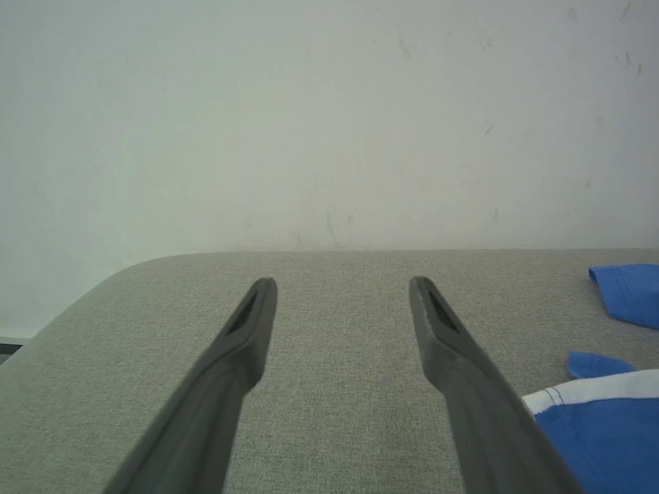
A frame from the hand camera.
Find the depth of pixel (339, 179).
approx. 47.9cm

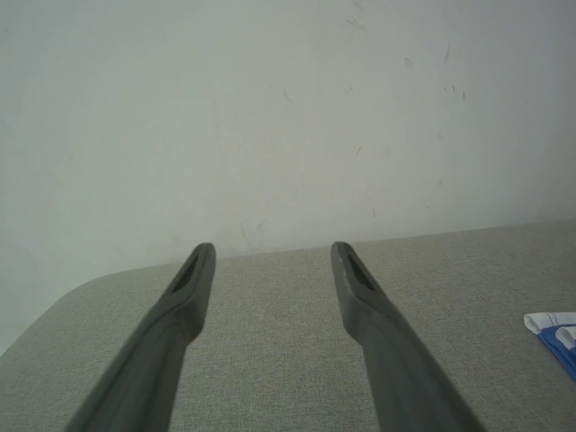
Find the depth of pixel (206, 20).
approx. 40.9cm

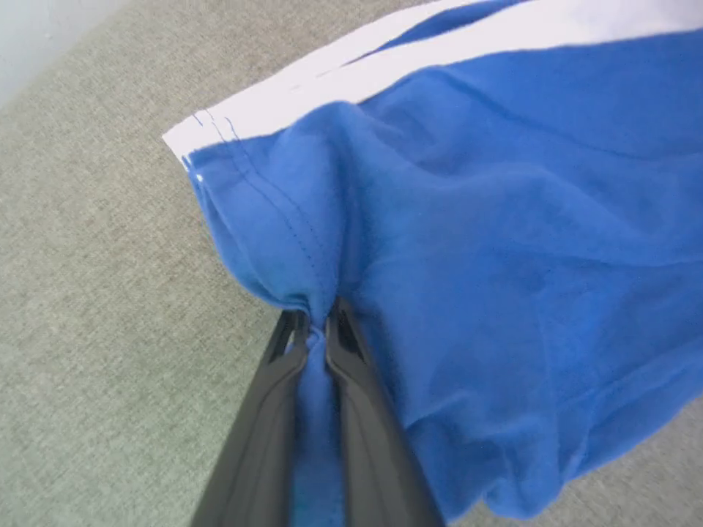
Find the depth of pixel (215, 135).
approx. 13.7cm

